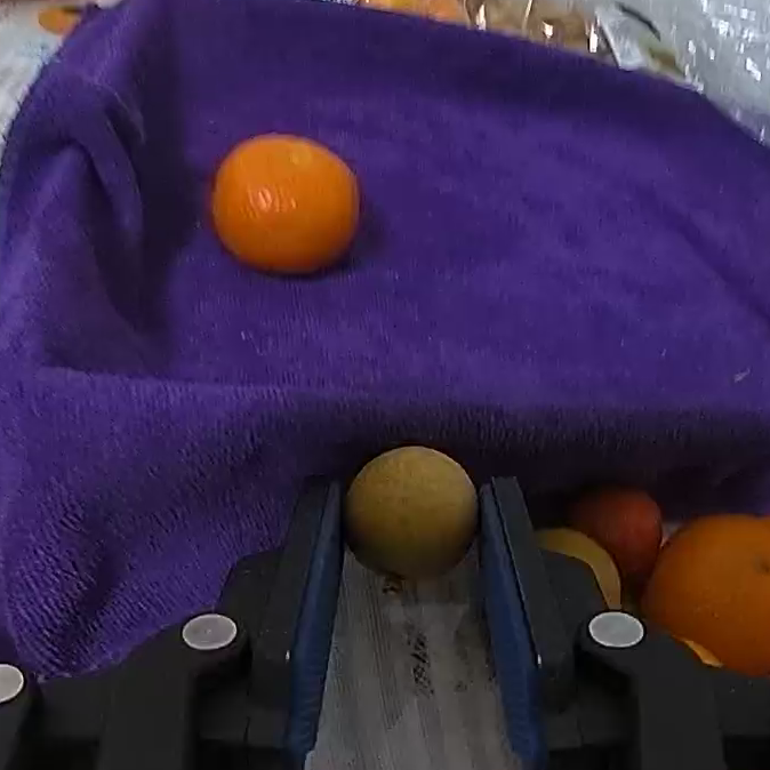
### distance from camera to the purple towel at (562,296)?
220 mm

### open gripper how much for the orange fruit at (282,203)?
39 mm

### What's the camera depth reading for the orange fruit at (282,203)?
177 mm

